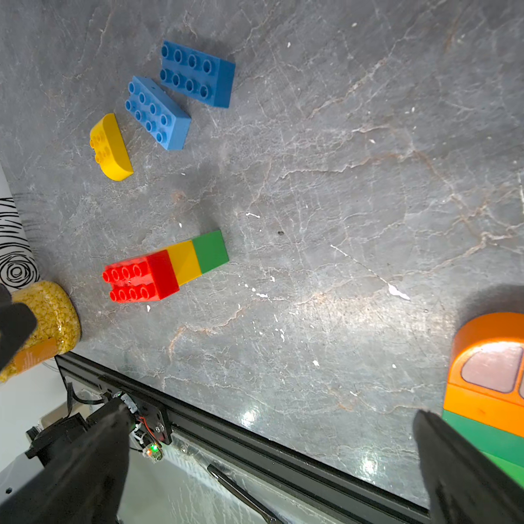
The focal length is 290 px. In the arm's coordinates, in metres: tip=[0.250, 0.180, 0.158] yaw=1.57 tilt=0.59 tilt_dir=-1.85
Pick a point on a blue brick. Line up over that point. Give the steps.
Blue brick: pixel (151, 106)
Going straight down, the gripper lands at: (386, 279)
Offset right in the image: about -0.213 m
Offset up in the image: about 0.120 m
Image right, in the arm's axes = (cos(yaw), sin(yaw)) = (cos(1.57), sin(1.57)) = (0.001, 1.000)
Image up, in the arm's axes = (-sin(yaw), cos(yaw)) = (-1.000, 0.001)
Move = offset right * image right + offset up * image up = -0.213 * (0.001, 1.000) + 0.120 * (-1.000, 0.001) = (-0.120, -0.213) m
New position = tip + move = (0.250, 0.180) + (-0.120, -0.213) = (0.130, -0.033) m
Distance to move = sqrt((-0.120)^2 + (-0.213)^2) = 0.244 m
Lined up before the move (within 0.02 m)? 0.244 >= 0.02, so no
